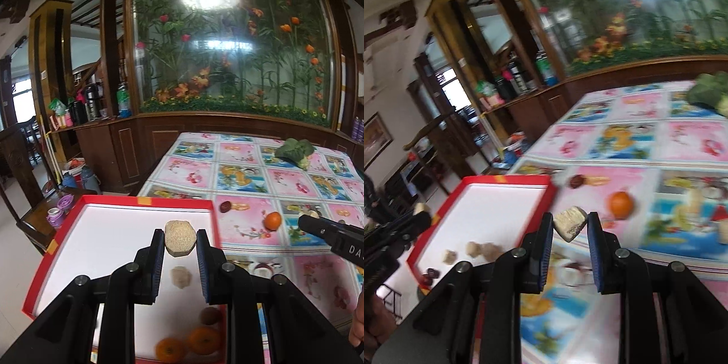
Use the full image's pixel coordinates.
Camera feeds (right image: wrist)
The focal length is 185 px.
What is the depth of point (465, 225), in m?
0.306
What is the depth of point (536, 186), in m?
0.317
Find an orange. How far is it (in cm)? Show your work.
Location: (620, 203)
Endpoints: (610, 214), (632, 195)
Apparent size = √((632 − 610)² + (214 − 195)²) = 29 px
Actual size ≈ 3.4 cm
Distance from the camera = focal length × actual size / apparent size = 185 × 3.4 / 29 = 21.7 cm
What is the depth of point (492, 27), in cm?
330.1
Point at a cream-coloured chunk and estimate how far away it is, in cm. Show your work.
Location: (570, 223)
Endpoints: (558, 233), (582, 209)
Apparent size = √((582 − 558)² + (233 − 209)²) = 34 px
Actual size ≈ 2.2 cm
Distance from the camera = focal length × actual size / apparent size = 185 × 2.2 / 34 = 12.0 cm
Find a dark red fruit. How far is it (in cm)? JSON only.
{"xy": [576, 181], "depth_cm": 29.1}
